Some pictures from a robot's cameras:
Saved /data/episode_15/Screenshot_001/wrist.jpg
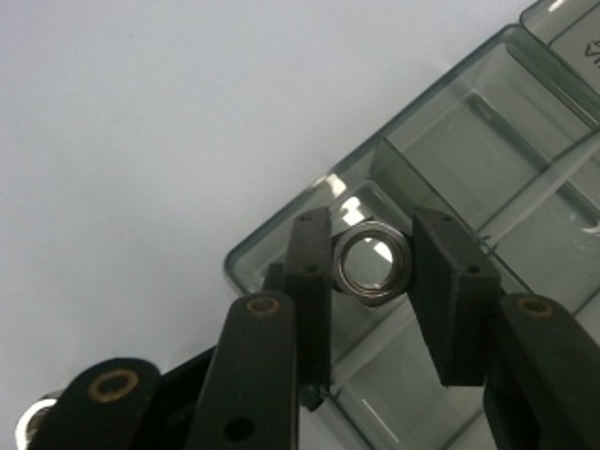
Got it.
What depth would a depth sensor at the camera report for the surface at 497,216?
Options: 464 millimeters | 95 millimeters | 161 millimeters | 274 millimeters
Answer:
161 millimeters
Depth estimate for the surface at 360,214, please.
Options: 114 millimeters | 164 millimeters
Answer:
164 millimeters
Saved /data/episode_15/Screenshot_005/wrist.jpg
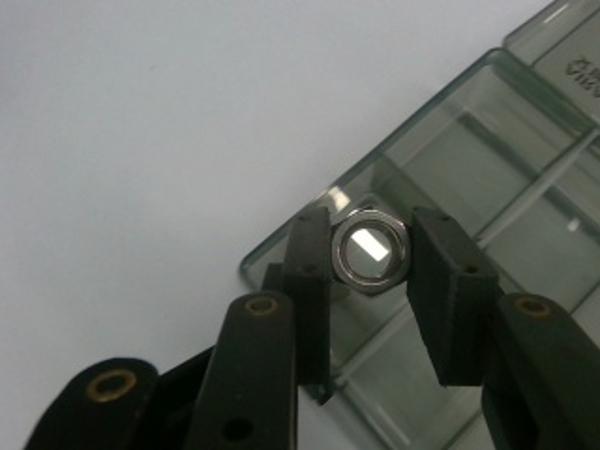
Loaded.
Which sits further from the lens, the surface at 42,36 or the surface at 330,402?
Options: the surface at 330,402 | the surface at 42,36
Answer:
the surface at 42,36
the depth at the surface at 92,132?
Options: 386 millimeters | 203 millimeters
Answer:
203 millimeters
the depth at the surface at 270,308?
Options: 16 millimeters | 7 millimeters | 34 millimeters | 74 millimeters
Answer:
74 millimeters
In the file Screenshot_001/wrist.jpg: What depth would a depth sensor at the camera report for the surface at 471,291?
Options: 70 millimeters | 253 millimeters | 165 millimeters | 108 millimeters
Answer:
70 millimeters
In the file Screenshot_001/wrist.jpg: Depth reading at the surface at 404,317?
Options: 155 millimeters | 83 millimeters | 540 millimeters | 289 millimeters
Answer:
155 millimeters
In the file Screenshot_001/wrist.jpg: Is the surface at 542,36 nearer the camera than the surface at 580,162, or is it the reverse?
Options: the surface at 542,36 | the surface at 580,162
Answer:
the surface at 580,162
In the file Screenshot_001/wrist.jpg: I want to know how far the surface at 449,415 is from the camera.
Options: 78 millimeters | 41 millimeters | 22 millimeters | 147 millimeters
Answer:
147 millimeters
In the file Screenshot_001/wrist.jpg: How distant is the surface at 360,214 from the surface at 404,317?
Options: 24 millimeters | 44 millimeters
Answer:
44 millimeters
